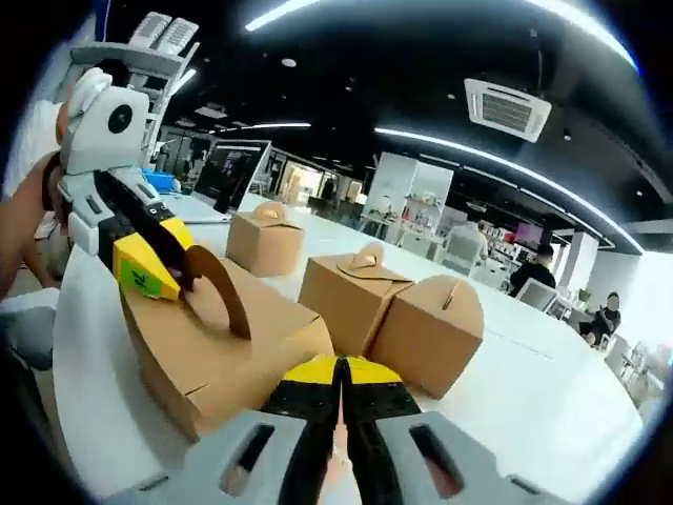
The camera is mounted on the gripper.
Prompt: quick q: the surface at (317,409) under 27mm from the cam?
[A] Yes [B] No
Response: B

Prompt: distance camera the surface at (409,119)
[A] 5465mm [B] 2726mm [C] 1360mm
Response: B

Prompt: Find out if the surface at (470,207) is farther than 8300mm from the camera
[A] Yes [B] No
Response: B

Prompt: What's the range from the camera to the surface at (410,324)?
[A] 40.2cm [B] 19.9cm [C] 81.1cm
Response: B

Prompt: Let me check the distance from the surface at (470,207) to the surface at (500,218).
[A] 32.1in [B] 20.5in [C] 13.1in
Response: A

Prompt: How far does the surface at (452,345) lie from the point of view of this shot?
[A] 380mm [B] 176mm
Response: B

